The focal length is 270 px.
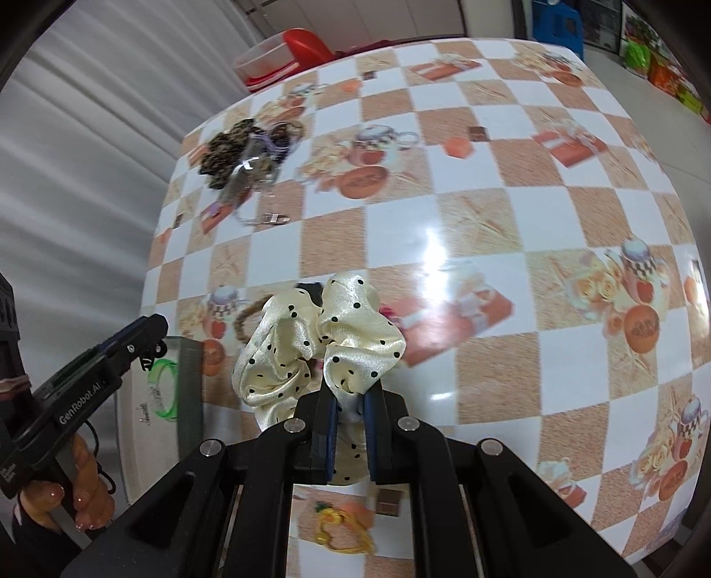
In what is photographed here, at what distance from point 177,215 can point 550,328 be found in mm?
514

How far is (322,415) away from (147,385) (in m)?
0.374

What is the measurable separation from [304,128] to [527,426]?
0.409m

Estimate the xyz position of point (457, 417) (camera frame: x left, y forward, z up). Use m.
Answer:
(-0.080, 0.175, -0.083)

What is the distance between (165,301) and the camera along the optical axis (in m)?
0.333

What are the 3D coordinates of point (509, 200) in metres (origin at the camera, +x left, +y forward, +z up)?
(-0.141, 0.196, 0.090)

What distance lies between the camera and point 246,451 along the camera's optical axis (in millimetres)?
68

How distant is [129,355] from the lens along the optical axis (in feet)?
0.443

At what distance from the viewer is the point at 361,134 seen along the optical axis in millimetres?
272

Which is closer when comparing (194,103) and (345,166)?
(345,166)

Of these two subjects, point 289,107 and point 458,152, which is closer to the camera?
point 458,152

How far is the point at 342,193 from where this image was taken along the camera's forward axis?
0.846ft

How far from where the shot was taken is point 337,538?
0.174m

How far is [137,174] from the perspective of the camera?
1.704 feet

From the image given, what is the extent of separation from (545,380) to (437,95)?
327 millimetres

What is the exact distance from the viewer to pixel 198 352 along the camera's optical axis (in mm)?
272

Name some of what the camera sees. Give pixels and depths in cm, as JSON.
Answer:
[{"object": "dotted cream scrunchie", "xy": [319, 342], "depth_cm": 10.8}]

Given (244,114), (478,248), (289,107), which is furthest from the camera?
(244,114)
